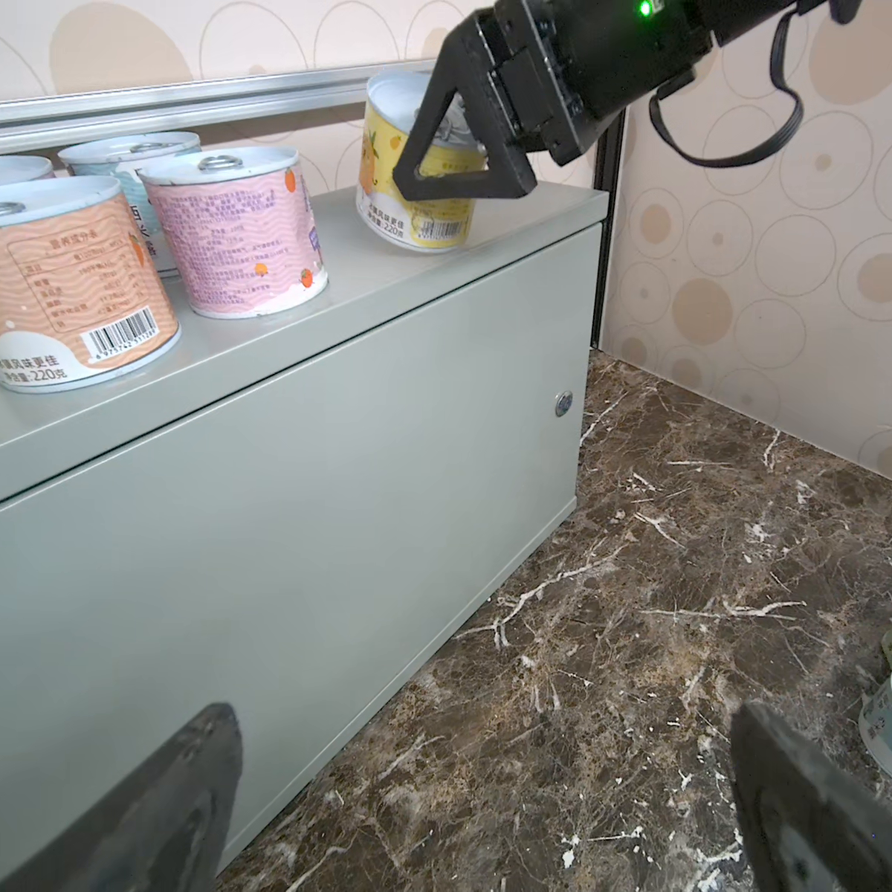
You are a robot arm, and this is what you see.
Q1. Is the yellow-labelled can at 435,224 still farther away than 20 cm along the line the tool tip is pointing?
[A] Yes
[B] No
A1. [A]

Q2. hand lined up w/ the yellow-labelled can at 435,224 to within 3 cm?
[A] Yes
[B] No
A2. [B]

